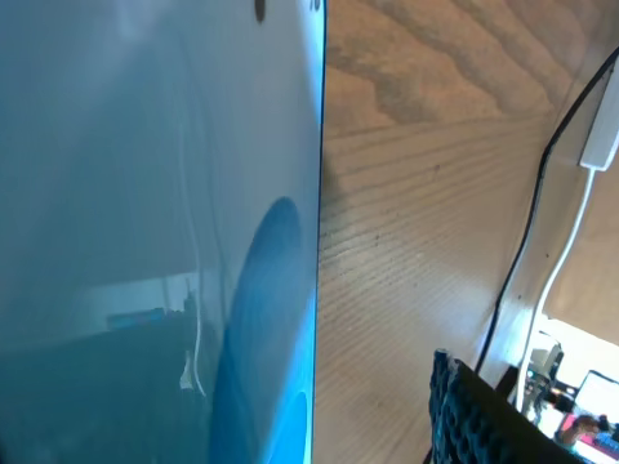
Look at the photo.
From where the picture was taken, point (x=410, y=177) is about 134 mm away.
From where the picture was taken, point (x=464, y=25) is about 126 mm away.
From where the picture was taken, point (x=529, y=101) is about 204 mm away.
From where the picture was taken, point (x=440, y=132) is about 139 mm away.
